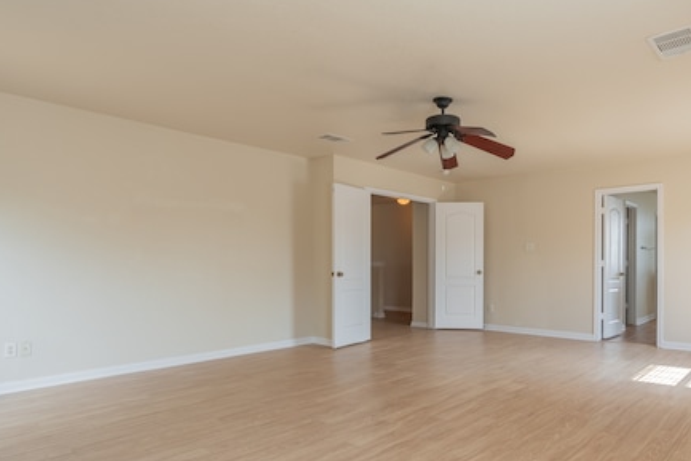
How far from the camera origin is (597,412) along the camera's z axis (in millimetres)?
3233

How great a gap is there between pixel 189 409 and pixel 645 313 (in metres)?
8.17

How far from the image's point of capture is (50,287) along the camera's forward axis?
4.60 meters

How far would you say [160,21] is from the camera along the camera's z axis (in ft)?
9.87

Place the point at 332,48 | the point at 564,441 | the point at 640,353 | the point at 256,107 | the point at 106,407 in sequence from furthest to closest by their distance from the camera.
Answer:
the point at 640,353 > the point at 256,107 > the point at 106,407 > the point at 332,48 > the point at 564,441

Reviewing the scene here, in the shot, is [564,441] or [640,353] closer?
[564,441]

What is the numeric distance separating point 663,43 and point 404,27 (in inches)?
65.5

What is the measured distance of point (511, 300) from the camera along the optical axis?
7246mm

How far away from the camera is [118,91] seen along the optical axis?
14.0 feet

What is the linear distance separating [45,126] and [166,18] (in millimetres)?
2400

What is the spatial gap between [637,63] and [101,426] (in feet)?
14.8

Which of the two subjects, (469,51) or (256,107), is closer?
(469,51)

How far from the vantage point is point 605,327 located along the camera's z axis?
6356 mm

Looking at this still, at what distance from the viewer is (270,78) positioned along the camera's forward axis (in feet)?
12.4

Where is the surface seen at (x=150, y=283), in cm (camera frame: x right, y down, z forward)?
(-203, 58, 521)

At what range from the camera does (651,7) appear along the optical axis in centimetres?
250

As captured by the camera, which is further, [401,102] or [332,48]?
[401,102]

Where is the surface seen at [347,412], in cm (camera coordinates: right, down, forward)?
(2, 138, 346)

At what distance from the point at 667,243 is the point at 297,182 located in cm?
495

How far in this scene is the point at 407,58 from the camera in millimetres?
3277

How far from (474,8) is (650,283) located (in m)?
7.95

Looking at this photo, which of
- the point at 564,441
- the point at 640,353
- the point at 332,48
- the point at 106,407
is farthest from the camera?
the point at 640,353

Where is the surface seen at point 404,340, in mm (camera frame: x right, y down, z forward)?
(870, 1597, 6587)
